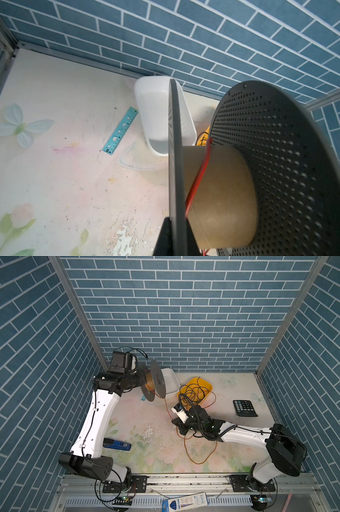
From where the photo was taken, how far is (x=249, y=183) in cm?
10.0

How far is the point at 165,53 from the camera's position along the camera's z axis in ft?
1.609

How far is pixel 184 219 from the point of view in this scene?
0.179 feet

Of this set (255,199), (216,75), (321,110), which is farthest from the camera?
(321,110)

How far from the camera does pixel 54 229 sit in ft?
1.065

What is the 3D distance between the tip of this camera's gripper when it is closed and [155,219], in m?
0.363

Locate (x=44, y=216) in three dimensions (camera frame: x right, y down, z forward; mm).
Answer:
(-293, 192, 328)

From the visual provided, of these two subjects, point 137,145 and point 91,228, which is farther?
point 137,145

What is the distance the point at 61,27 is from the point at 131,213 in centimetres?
52.0

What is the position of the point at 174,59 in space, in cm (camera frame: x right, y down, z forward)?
(1.6, -21.5, 50.9)

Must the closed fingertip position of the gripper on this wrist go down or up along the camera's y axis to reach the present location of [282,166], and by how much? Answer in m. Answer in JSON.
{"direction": "up", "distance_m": 0.038}

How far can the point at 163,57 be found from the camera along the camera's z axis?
505mm

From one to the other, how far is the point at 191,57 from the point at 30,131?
499 millimetres

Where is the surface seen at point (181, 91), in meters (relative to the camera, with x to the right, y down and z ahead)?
(0.039, -0.115, 0.502)

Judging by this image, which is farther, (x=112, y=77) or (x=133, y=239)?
(x=112, y=77)

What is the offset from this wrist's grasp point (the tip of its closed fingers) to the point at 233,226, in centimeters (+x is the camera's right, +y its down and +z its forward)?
(4.1, 0.4, 0.2)

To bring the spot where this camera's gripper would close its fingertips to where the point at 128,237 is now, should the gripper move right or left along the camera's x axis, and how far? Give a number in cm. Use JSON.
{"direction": "left", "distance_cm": 11.3}

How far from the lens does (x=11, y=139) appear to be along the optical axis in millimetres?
362

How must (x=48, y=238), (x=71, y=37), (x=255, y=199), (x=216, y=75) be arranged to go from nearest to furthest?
(x=255, y=199) → (x=48, y=238) → (x=71, y=37) → (x=216, y=75)

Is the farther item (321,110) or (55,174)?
(321,110)

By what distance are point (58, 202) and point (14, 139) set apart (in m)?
0.182

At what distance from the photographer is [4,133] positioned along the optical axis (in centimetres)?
36.2

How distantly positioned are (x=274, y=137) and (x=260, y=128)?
0.014 m

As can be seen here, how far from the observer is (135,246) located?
1.179ft

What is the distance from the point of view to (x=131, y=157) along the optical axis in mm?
435

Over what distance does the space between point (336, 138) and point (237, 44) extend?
0.614 metres

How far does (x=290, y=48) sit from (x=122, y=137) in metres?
0.580
